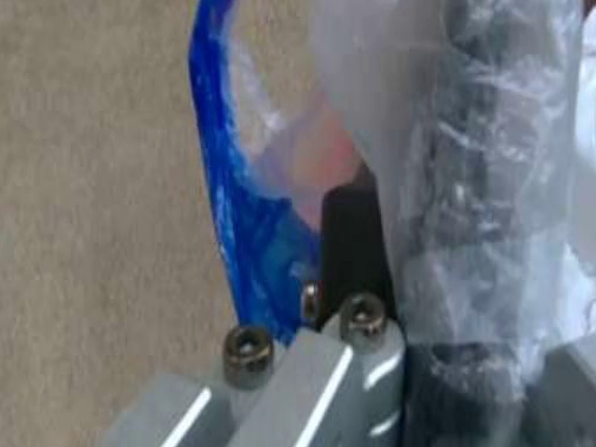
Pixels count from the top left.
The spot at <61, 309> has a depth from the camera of 0.424m.
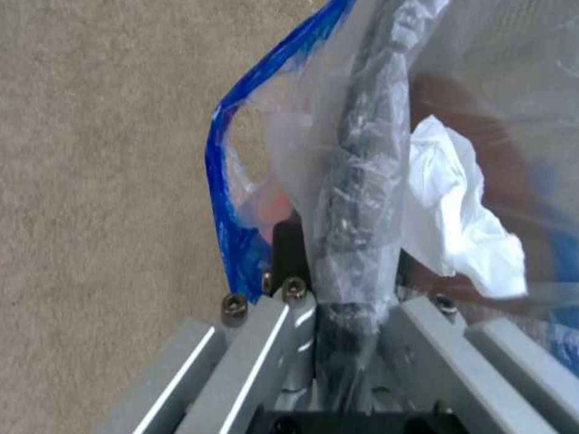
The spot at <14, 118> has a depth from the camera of 0.349m.
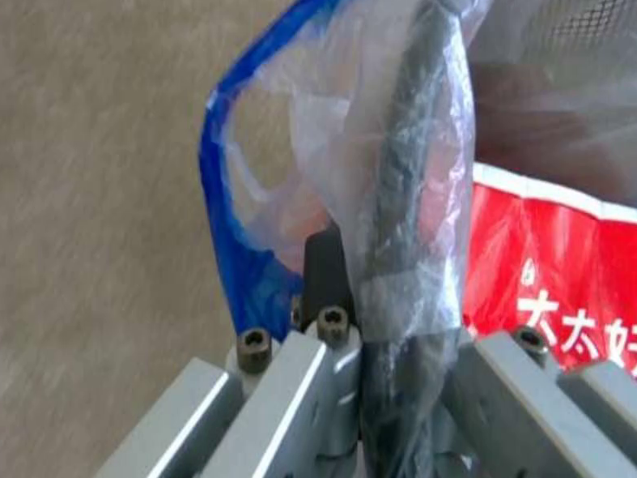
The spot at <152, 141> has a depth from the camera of 0.439m.
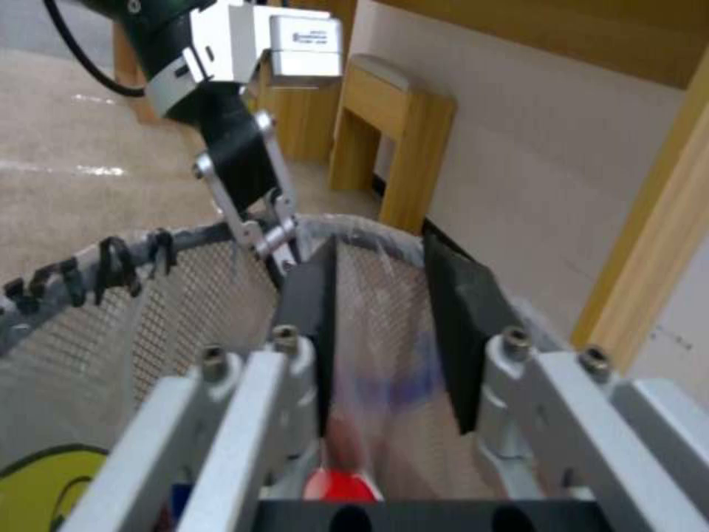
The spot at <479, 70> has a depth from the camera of 1.119m.
